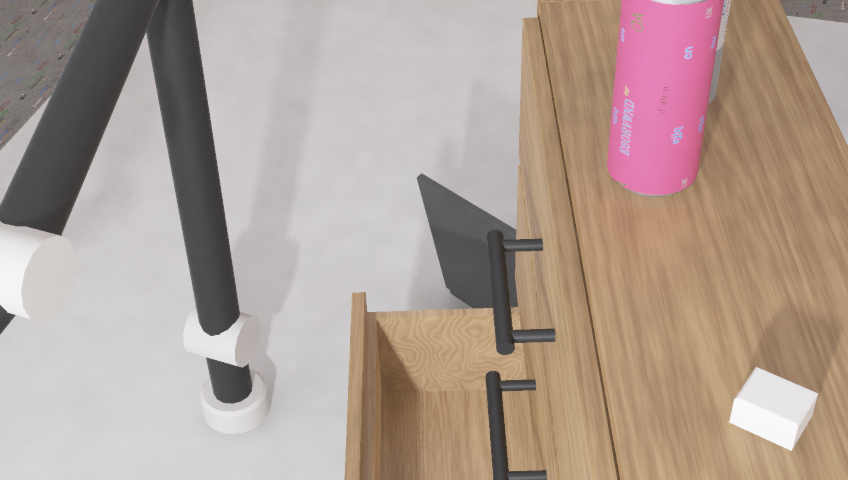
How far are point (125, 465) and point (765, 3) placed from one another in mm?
787

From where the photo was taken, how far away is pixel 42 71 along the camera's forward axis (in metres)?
3.110

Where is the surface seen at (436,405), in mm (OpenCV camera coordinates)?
(11, 152, 1112)

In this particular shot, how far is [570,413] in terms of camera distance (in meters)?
0.650

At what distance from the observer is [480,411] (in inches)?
43.49

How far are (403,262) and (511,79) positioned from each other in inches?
16.68

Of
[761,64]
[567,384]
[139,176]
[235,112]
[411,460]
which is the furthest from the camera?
[235,112]

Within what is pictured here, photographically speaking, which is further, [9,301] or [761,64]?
[761,64]

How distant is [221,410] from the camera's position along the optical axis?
49.57 inches

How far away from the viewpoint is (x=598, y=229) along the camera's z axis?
0.682m

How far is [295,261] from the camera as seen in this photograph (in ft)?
4.868

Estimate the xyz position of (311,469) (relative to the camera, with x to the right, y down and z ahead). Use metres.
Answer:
(-0.115, 0.236, 1.242)

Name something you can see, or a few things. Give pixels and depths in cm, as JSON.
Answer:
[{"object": "block", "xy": [773, 408], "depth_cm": 55.6}]

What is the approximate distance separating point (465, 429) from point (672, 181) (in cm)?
46.0

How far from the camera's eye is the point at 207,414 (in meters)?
1.271

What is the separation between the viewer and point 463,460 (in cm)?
106.3

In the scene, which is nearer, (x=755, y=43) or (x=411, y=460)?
(x=755, y=43)

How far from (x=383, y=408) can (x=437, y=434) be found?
0.059 meters
